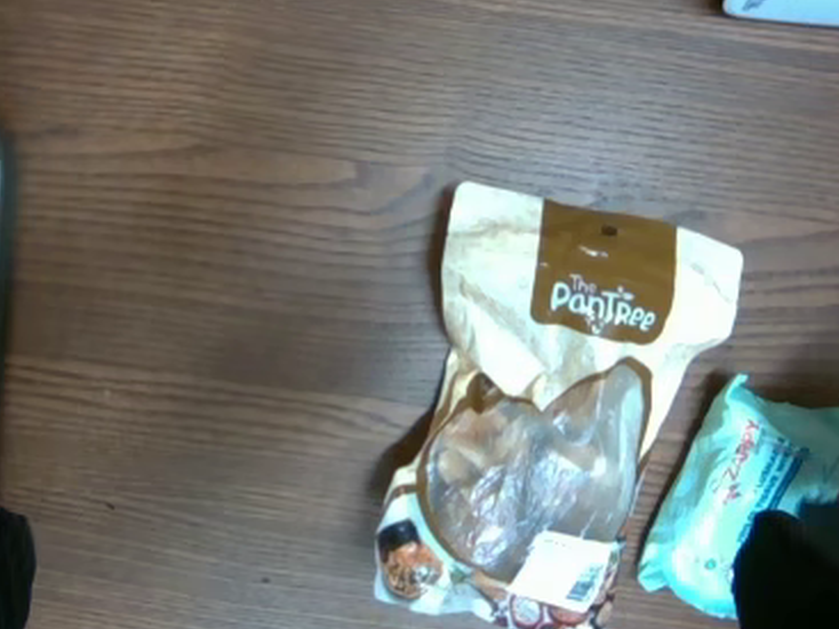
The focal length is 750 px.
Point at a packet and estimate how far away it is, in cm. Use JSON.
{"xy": [586, 291], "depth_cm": 34.9}
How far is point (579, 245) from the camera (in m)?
0.35
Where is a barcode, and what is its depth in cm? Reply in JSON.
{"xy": [581, 595], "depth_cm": 37.4}
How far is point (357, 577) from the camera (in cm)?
39.8
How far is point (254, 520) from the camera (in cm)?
39.7
